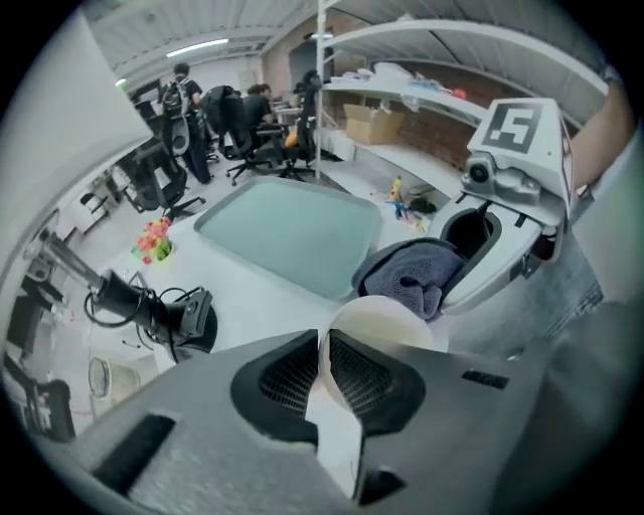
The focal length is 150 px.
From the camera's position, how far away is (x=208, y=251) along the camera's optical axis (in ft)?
0.770

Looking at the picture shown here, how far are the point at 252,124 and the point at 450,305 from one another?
74.65 inches

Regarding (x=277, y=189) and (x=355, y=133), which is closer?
(x=277, y=189)

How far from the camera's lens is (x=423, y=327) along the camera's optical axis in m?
0.104

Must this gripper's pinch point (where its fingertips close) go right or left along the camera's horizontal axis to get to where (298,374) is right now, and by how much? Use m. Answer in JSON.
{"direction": "left", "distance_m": 0.022}

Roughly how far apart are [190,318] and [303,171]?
75.95 inches

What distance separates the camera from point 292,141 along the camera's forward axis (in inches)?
46.29

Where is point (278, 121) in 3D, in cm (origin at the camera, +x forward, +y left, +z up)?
(182.3, 66.2, 204.5)

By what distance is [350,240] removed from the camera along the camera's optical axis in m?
0.260

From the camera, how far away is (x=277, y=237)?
0.849ft

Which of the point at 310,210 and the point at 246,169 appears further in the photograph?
the point at 246,169

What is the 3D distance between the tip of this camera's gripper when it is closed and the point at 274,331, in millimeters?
96

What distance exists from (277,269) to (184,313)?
0.134 m

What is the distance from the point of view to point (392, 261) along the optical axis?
13.2 centimetres

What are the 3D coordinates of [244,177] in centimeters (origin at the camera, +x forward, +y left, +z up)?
(172.4, 100.6, 101.3)

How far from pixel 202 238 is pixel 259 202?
142mm

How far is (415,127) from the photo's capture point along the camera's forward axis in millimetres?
956

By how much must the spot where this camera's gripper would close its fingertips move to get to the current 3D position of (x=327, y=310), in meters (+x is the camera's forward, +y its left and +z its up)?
(0.077, 0.001, -0.016)

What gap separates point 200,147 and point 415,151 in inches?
90.09

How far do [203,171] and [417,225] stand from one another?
2462 millimetres

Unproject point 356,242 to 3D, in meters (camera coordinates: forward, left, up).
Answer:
(0.257, -0.060, 0.022)

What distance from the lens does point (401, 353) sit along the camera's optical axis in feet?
0.202

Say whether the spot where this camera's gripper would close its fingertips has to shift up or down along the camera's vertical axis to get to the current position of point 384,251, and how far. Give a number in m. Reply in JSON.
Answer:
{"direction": "up", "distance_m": 0.057}

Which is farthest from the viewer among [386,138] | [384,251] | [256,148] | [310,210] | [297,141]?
[256,148]

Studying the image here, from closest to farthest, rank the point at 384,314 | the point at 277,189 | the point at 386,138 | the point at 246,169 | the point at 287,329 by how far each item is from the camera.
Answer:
the point at 384,314 < the point at 287,329 < the point at 277,189 < the point at 386,138 < the point at 246,169

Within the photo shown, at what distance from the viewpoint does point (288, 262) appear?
230mm

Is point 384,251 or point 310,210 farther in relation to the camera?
point 310,210
